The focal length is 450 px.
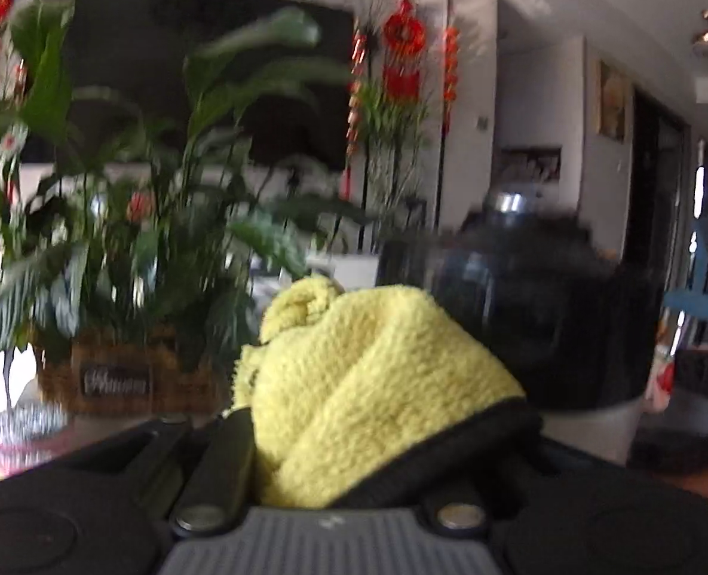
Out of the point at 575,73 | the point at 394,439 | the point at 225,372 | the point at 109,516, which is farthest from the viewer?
the point at 575,73

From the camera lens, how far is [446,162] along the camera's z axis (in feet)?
8.891

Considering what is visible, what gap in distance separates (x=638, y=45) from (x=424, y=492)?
4.476 meters

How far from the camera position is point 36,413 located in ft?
1.317

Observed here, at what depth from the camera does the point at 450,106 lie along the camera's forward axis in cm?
264.3

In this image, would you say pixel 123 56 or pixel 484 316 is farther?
pixel 123 56

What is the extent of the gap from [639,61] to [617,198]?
4.660 feet

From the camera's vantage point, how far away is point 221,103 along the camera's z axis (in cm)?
41.3

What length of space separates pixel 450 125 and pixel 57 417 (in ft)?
8.919

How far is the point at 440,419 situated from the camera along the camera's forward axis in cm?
7.8

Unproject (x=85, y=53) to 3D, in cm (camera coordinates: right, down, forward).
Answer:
(-135.5, -119.9, 173.7)

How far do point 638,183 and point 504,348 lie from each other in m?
4.778

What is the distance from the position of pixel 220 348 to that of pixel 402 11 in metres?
2.716

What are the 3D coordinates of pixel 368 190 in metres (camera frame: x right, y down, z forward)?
(0.086, -0.544, 2.481)

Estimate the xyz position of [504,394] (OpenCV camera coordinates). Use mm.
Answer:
(30, 21, 84)

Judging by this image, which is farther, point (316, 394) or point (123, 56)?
point (123, 56)

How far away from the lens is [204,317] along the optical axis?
421 mm

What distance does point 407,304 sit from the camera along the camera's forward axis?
91 millimetres

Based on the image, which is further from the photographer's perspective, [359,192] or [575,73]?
[575,73]

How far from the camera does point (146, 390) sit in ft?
1.662

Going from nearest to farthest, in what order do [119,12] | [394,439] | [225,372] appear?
[394,439], [225,372], [119,12]

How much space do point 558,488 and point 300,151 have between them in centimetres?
233.9

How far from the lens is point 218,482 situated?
6.7 cm
